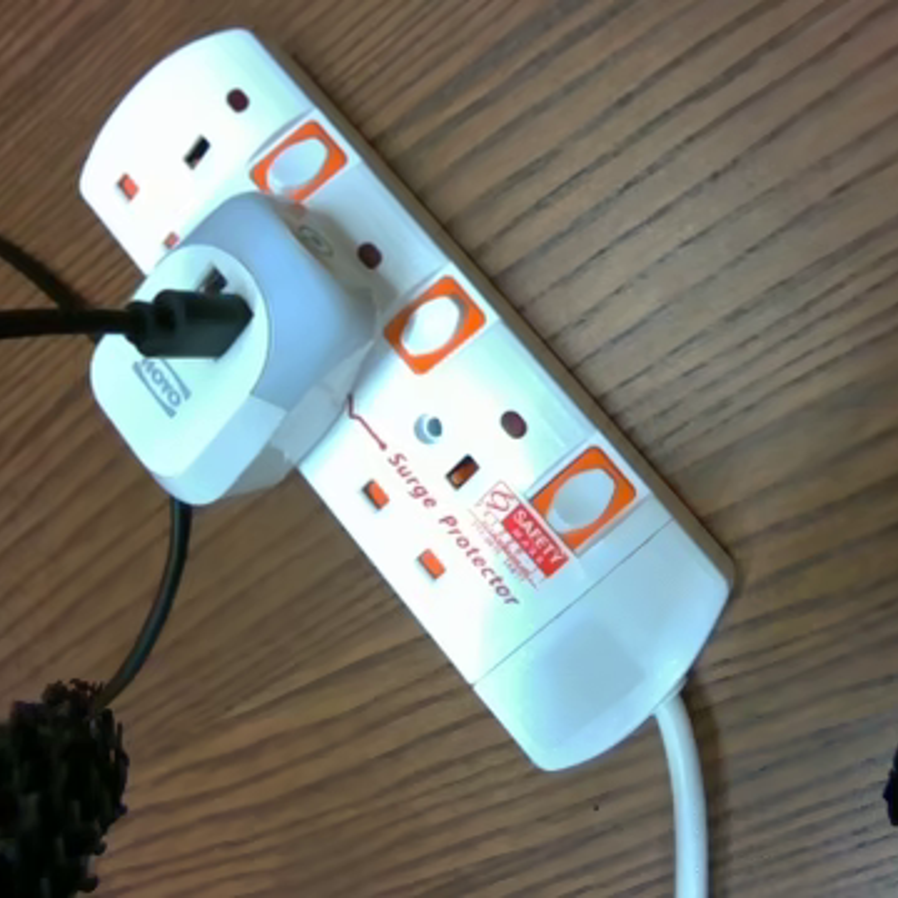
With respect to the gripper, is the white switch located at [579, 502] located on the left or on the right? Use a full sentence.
Relative to my fingers, the white switch located at [579, 502] is on my right.
